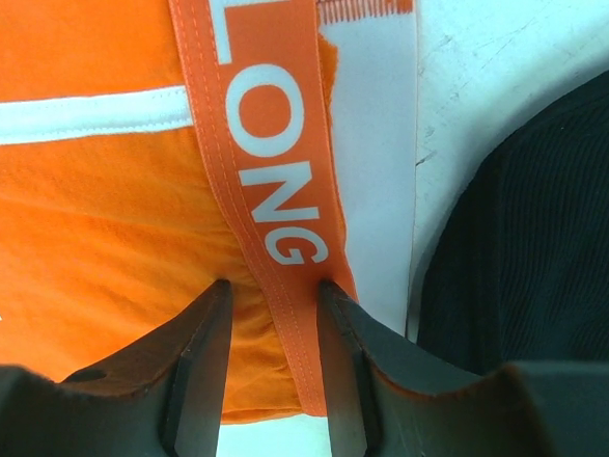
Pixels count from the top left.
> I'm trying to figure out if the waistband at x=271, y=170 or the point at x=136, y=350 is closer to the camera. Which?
point at x=136, y=350
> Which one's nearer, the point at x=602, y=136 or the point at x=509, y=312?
point at x=602, y=136
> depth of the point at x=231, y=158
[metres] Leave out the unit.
0.114
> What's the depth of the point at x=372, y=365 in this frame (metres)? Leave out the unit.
0.077
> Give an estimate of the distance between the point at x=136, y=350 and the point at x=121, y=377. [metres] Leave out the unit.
0.018
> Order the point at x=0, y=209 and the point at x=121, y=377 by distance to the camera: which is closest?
point at x=121, y=377
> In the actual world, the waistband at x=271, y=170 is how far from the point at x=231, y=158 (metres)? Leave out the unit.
0.011
